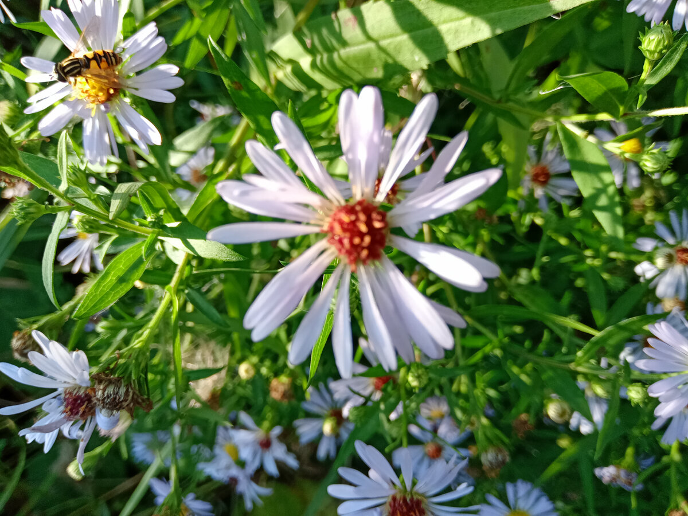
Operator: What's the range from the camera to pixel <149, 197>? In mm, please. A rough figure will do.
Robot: ~85 mm
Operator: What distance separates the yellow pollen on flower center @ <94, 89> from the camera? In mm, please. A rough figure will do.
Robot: ~93 mm
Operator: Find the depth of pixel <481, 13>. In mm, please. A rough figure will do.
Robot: ~82 mm
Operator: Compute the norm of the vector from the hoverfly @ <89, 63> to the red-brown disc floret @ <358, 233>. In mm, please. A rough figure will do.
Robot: ~49 mm
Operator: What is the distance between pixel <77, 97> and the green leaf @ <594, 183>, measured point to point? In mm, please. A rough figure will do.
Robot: ~79 mm
